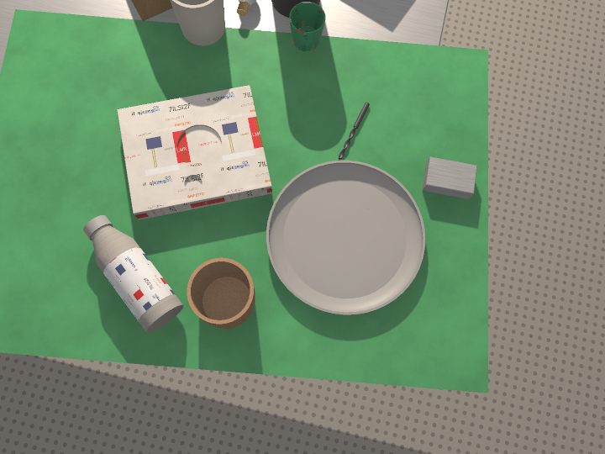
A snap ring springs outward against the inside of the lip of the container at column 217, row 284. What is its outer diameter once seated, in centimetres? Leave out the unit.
6.2

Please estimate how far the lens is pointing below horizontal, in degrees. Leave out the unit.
75

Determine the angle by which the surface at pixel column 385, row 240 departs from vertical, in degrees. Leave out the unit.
90

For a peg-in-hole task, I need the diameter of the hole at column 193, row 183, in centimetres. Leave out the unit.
2.1

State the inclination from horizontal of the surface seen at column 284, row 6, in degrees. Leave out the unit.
90

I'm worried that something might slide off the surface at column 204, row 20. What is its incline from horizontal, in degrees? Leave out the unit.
87

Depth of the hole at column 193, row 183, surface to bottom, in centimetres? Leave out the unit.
0.4

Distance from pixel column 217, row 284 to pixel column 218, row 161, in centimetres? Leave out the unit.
14.6

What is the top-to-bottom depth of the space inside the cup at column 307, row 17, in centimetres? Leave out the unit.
4.4

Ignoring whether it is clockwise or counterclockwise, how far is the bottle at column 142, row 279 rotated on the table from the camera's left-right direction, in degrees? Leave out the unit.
51

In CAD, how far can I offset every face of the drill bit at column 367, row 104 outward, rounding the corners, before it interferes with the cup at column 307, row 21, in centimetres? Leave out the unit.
10.0

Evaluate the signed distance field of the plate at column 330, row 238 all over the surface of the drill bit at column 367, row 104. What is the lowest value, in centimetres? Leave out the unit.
0.9

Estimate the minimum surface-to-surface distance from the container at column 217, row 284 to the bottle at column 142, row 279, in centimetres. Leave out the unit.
1.3

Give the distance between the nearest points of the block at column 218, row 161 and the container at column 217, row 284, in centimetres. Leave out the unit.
8.4

